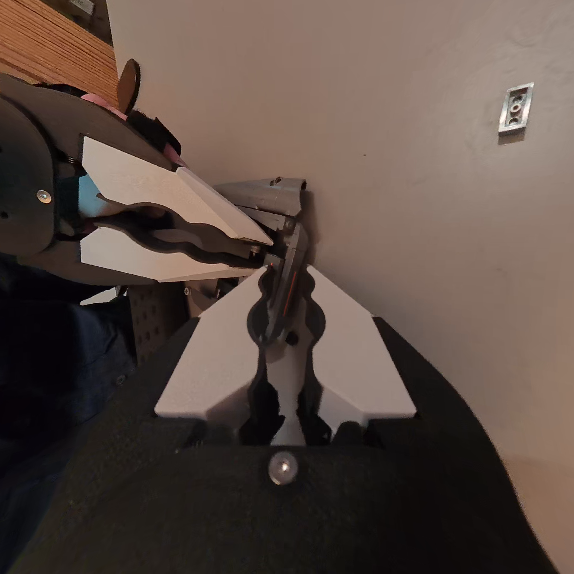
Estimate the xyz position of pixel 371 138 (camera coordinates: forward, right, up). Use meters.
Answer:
(0.138, 0.045, 0.080)

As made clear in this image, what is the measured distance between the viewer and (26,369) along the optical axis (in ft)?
0.921

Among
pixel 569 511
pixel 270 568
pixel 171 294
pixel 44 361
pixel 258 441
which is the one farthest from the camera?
pixel 44 361

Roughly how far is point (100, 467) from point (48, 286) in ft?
1.308

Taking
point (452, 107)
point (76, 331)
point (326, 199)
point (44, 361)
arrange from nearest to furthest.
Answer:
point (452, 107), point (326, 199), point (44, 361), point (76, 331)

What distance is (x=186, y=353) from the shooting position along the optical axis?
0.078 metres

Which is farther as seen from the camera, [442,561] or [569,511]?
[569,511]

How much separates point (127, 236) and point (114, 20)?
19.61 inches

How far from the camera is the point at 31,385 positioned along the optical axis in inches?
10.96

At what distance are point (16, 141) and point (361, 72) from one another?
173mm

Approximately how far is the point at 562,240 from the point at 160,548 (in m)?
0.142

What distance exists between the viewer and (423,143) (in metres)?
0.122

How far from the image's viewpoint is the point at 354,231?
0.143 metres

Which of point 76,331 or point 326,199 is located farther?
point 76,331

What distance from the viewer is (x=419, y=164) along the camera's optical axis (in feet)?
0.402

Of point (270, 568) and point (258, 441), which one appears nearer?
point (270, 568)

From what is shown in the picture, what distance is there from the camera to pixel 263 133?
19.1cm

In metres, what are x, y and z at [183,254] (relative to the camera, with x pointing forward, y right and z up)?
(0.146, -0.059, 0.018)

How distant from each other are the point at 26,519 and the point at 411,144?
0.427 m

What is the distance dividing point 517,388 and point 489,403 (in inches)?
0.46

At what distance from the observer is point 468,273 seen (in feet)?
0.358

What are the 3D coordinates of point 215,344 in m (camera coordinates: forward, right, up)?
(0.082, -0.023, -0.019)

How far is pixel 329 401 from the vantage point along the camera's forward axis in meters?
0.068
